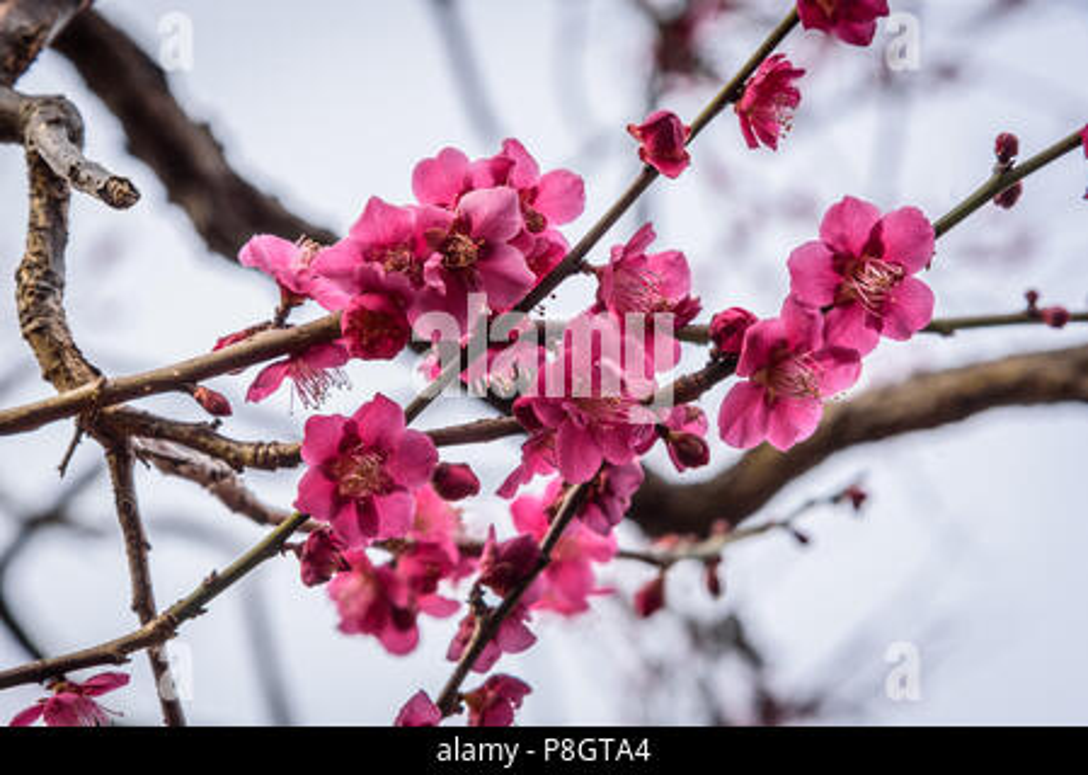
depth from camera for the open blossom facing camera at pixel (590, 400)
(A) 21.6 centimeters
(B) 36.1 centimeters
A
How much distance separates the camera from the crimson blossom at pixel (866, 274)?
(A) 59.6 centimeters
(B) 22.5 centimeters
(C) 36.6 centimeters
(D) 13.8 centimeters
B
I'd like the distance from the camera to the cluster of pink blossoms at pixel (420, 262).
(A) 12.3 centimeters
(B) 21.1 centimeters
(C) 7.2 centimeters
(D) 4.2 centimeters
B
What's the depth of the flower center at pixel (873, 282) in this frame?
(A) 22.4 centimeters
(B) 13.3 centimeters
A
